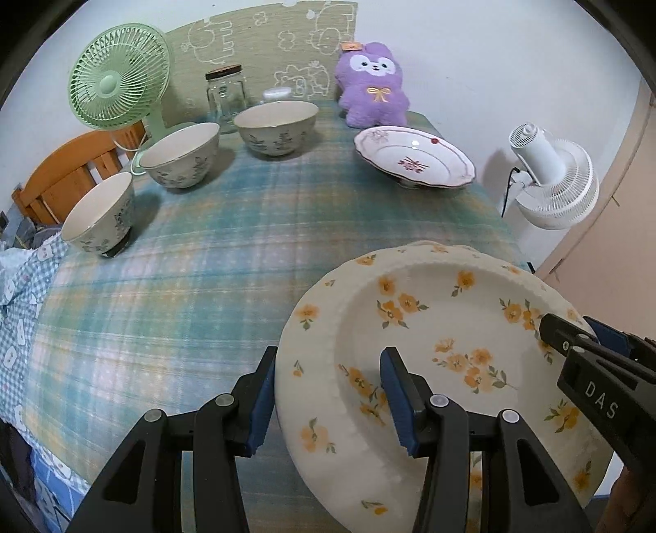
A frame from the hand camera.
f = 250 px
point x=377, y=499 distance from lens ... 5.9 centimeters
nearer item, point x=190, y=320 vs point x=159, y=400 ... Point x=159, y=400
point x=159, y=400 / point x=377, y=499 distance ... 18.8 centimeters
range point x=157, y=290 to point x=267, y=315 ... 12.7 centimeters
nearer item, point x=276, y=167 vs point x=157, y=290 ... Point x=157, y=290
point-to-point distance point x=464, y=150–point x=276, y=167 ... 56.8 centimeters
